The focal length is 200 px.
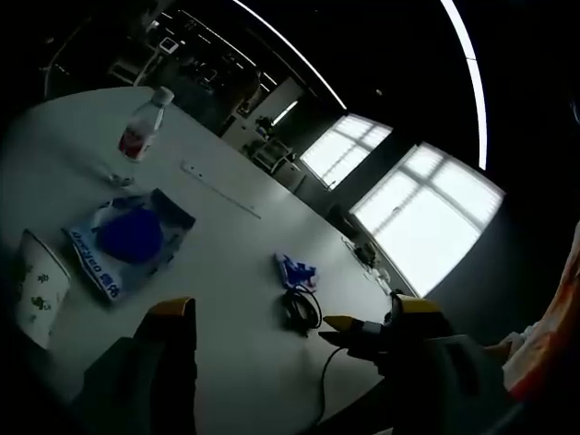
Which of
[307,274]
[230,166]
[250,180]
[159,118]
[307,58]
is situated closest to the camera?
[159,118]

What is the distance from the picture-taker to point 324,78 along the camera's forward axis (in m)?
3.468

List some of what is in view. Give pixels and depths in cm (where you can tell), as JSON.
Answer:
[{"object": "red-labelled bottle", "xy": [142, 125], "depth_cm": 19.5}, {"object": "paper cup", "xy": [33, 295]}, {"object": "thin pale strip", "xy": [220, 186], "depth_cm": 55.4}, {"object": "blue pouch", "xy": [132, 239], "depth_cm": 19.5}, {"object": "coil", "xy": [301, 312]}, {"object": "packet", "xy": [297, 270], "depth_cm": 47.2}]

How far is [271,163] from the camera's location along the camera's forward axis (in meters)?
3.446

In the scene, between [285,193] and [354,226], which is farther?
[354,226]

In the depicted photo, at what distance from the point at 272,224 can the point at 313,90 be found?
18.396 ft

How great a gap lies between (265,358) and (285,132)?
5.783 meters

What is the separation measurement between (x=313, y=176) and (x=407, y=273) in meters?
2.675

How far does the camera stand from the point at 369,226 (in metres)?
2.697

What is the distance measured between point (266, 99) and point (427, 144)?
174.33 inches

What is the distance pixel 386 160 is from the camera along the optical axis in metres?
2.908

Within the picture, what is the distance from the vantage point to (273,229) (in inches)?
24.52

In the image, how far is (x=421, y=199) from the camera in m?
2.254

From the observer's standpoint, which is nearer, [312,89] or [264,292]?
[264,292]

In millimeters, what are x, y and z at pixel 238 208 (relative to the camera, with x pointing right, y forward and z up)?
(-148, 543, 25)

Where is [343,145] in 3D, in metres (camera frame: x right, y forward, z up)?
(1.158, 3.906, 1.570)

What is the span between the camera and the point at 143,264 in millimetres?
190

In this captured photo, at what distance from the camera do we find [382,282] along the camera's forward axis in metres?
1.491
